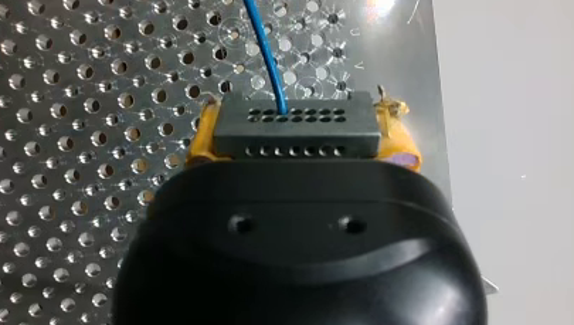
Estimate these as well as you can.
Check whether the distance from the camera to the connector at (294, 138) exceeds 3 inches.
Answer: yep
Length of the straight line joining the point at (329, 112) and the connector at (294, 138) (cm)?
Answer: About 1.7 centimeters.
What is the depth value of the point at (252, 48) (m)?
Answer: It's roughly 0.258 meters from the lens.
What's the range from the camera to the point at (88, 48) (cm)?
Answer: That's 25.1 centimeters.
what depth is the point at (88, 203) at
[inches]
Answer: I'd say 10.2 inches.
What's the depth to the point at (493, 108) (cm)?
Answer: It's about 28.0 centimeters away.
